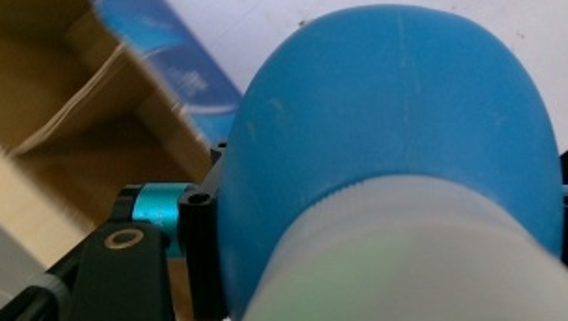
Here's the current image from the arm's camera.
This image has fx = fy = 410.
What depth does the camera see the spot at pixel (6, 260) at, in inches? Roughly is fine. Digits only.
53
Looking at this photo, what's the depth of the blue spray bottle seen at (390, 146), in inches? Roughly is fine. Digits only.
3
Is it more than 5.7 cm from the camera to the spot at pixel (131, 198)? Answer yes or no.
Yes.
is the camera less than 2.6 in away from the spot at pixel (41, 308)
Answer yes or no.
No.
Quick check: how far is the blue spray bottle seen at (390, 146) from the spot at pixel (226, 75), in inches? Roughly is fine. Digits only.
13
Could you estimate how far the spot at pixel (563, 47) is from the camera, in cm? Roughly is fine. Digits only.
36
